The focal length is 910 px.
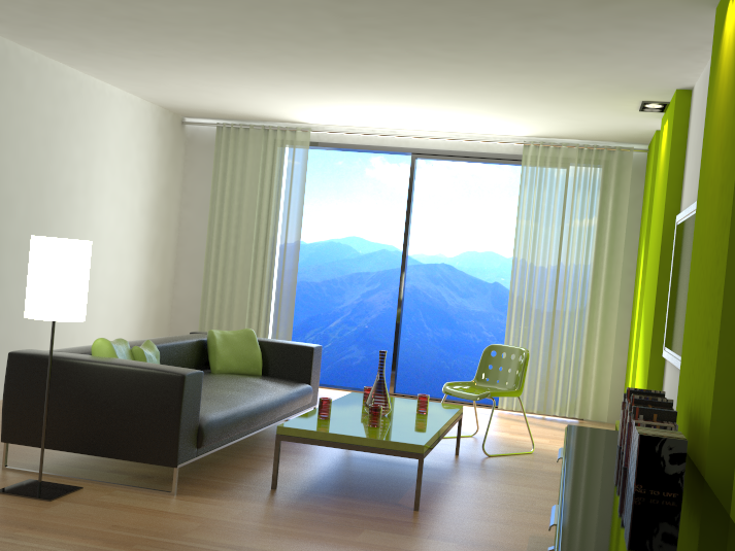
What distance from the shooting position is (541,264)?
864 cm

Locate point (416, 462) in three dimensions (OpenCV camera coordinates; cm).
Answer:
(32, 123, 597)

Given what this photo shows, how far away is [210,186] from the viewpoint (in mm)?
9552

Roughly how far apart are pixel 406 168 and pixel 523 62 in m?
9.48

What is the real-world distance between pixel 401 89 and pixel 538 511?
11.4 ft

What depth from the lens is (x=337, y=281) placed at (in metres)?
15.3

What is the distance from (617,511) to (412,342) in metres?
12.6

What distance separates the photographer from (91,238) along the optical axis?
795cm

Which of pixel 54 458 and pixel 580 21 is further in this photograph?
pixel 54 458

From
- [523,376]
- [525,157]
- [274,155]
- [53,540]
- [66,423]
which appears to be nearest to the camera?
[53,540]

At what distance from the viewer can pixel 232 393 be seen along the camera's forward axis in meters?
5.78

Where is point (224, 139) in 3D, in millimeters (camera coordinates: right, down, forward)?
(-1463, -1390, 9379)

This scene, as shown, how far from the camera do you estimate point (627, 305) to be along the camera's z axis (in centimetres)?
859

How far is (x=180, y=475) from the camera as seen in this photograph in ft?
16.6

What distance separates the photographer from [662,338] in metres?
6.14

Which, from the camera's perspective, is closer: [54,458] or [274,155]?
[54,458]

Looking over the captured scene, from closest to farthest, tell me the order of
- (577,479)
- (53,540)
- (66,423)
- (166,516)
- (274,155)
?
(577,479)
(53,540)
(166,516)
(66,423)
(274,155)

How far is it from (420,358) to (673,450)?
12.3 m

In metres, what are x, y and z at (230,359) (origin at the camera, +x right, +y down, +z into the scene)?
(-1.00, 0.62, 6.70)

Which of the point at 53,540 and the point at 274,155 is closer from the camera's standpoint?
the point at 53,540

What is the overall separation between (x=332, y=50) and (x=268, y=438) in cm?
267

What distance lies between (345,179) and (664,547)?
13156 millimetres

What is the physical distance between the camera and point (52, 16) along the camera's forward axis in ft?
19.1
